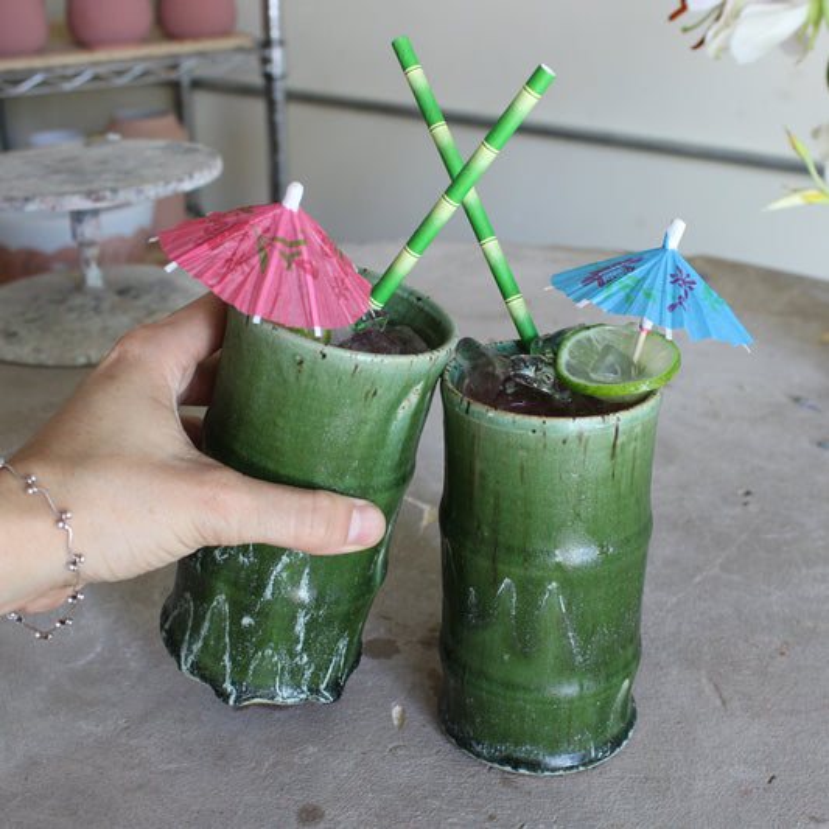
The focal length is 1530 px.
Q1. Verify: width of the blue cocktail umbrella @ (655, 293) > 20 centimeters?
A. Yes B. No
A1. B.

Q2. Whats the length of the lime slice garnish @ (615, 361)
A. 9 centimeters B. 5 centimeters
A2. B.

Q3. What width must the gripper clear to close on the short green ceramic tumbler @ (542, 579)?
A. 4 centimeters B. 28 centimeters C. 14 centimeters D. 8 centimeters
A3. D.

